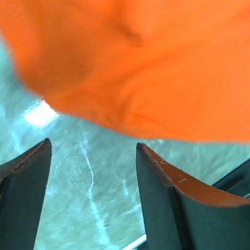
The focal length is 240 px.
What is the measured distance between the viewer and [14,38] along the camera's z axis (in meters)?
0.196

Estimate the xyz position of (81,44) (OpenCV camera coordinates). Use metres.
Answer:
(-0.040, -0.074, 0.215)

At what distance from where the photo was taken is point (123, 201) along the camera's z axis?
1.021ft

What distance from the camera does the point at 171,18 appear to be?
0.236 metres

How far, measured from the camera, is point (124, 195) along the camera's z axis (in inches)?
12.12

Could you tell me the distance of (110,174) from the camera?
0.287 metres

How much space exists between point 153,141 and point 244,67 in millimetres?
138

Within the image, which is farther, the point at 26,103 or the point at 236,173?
the point at 236,173

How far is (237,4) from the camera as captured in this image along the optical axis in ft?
0.838

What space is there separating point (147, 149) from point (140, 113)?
0.132m

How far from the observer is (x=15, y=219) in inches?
3.47

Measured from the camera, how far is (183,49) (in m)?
0.254

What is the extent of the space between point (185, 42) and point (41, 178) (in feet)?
0.662

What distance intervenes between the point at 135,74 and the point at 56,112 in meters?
0.089

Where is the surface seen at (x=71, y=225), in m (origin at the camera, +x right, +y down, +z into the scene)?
(-0.068, 0.127, 0.299)

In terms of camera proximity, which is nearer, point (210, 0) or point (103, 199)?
point (210, 0)

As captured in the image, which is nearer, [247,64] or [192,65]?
[192,65]
